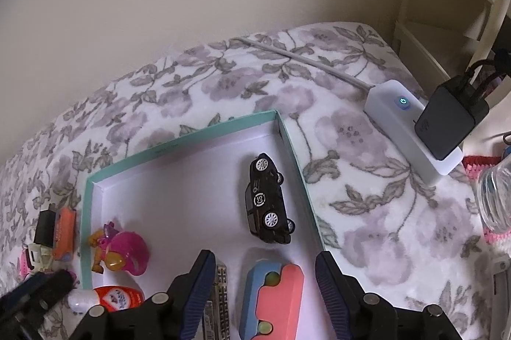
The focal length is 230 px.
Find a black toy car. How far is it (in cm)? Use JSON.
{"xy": [267, 199], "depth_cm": 16.5}
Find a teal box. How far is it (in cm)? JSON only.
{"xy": [185, 193], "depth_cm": 21.2}
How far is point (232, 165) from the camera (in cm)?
21.6
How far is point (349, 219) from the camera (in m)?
0.184
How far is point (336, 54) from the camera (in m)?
0.263
